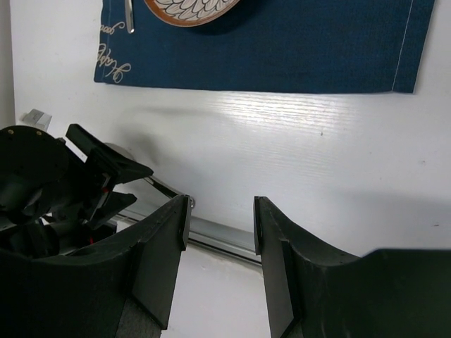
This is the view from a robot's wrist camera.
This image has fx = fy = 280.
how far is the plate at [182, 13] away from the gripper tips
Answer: Distance is 30.5 cm.
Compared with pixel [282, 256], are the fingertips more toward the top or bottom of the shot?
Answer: The fingertips are closer to the top edge than pixel [282, 256].
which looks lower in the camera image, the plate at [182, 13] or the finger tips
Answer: The finger tips are lower in the camera image.
